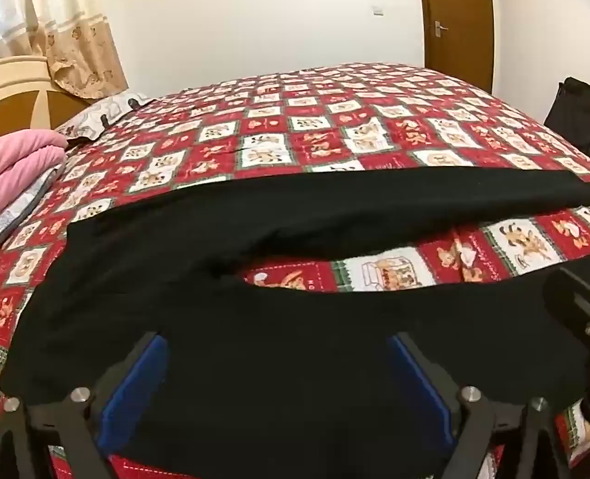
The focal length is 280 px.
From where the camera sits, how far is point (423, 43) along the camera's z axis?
6.065ft

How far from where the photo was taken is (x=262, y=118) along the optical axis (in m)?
0.582

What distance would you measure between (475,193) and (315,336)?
25.2 centimetres

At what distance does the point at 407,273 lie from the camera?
22.7 centimetres

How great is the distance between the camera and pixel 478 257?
0.739 feet

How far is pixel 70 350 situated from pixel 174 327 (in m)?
0.111

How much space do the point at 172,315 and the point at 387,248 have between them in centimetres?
19.5

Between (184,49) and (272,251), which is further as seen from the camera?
(184,49)

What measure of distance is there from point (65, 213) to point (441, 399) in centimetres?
55.7

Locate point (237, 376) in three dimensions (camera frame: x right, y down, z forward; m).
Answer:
(-0.037, 0.089, 0.166)

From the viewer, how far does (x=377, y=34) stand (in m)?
1.790

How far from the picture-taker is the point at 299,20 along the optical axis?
5.474 feet

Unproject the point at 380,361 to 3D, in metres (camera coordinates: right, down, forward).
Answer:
(0.057, 0.078, 0.165)

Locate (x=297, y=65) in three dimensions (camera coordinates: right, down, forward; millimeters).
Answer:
(41, -1353, 1880)

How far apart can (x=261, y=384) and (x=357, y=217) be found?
0.162m

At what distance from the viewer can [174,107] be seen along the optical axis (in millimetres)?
882

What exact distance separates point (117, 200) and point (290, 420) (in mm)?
397

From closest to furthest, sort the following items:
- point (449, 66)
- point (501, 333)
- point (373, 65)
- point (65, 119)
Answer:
point (501, 333)
point (65, 119)
point (373, 65)
point (449, 66)

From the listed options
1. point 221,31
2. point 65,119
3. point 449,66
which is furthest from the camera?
point 449,66

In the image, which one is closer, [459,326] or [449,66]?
[459,326]

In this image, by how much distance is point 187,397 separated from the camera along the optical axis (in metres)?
0.155

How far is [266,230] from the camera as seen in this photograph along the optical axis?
23.7 centimetres

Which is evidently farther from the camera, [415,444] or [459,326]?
[459,326]
